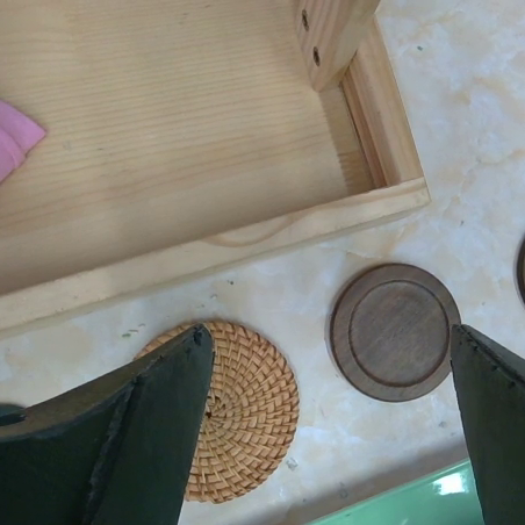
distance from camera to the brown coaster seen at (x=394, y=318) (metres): 0.296
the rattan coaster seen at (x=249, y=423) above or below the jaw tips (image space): below
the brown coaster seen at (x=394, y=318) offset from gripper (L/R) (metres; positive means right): 0.041
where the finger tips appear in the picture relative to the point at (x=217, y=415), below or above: above
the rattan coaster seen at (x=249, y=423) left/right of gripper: left
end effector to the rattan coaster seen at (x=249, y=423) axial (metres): 0.028
